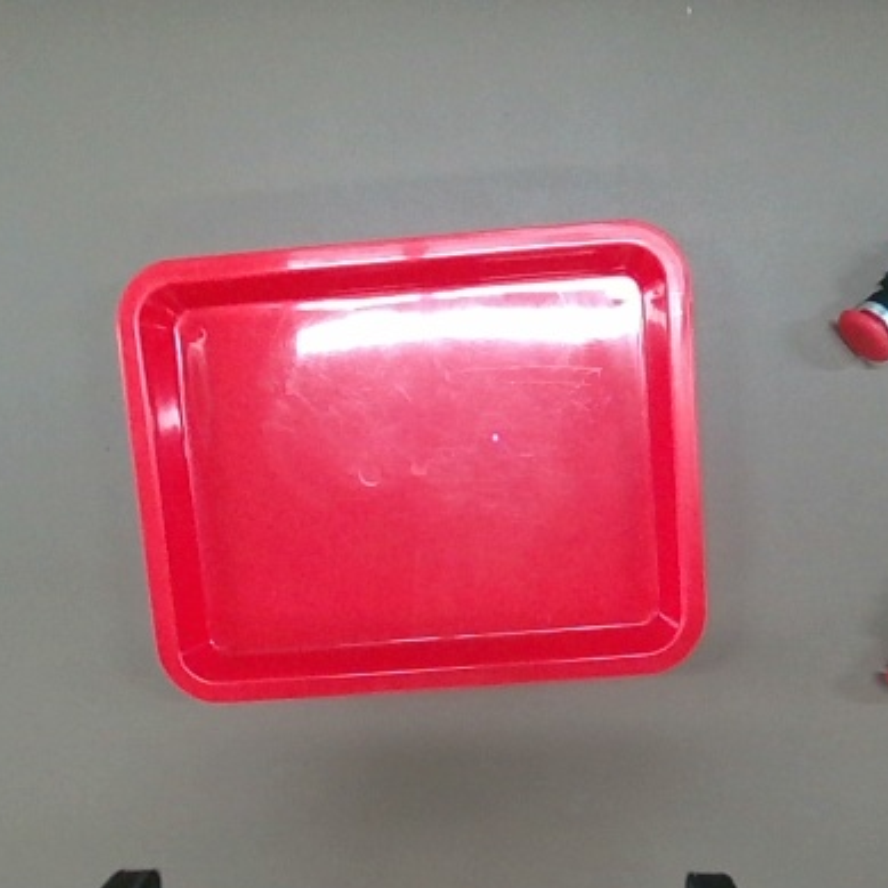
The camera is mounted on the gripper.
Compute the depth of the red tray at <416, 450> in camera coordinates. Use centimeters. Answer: Roughly 54.4 cm from the viewpoint.
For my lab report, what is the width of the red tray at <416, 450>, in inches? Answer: About 13.0 in across.
